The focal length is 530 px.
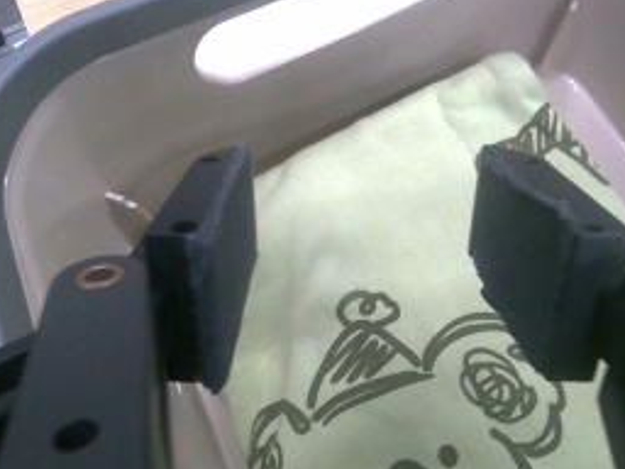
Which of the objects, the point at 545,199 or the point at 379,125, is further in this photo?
the point at 379,125

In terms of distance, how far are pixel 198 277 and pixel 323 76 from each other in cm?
9.9

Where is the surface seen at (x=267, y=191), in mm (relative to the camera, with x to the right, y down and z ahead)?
(-13, -12, 155)

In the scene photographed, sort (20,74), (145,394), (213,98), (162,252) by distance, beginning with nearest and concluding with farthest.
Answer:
1. (145,394)
2. (162,252)
3. (20,74)
4. (213,98)

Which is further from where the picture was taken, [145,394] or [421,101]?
[421,101]

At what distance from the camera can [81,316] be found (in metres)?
0.070

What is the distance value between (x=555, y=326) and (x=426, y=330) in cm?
5.3

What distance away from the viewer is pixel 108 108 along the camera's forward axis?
140 mm

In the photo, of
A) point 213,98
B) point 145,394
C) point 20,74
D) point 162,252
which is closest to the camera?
point 145,394

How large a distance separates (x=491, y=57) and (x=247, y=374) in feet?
0.394

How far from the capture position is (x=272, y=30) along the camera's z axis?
161 millimetres

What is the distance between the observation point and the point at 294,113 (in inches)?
6.58

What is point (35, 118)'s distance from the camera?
0.126 meters

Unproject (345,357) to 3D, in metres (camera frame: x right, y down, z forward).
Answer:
(0.008, 0.031, 0.134)

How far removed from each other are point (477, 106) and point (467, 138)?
0.43 inches

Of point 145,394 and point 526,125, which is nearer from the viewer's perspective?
point 145,394

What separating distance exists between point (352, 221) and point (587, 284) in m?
0.074

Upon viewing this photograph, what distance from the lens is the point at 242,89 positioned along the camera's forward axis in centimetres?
15.3

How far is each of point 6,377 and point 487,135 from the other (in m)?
0.138

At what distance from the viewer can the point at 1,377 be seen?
7.4 cm

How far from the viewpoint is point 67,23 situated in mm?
120

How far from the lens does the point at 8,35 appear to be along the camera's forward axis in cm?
110.8

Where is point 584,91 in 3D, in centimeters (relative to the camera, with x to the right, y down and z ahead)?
(10.2, -5.3, 19.5)
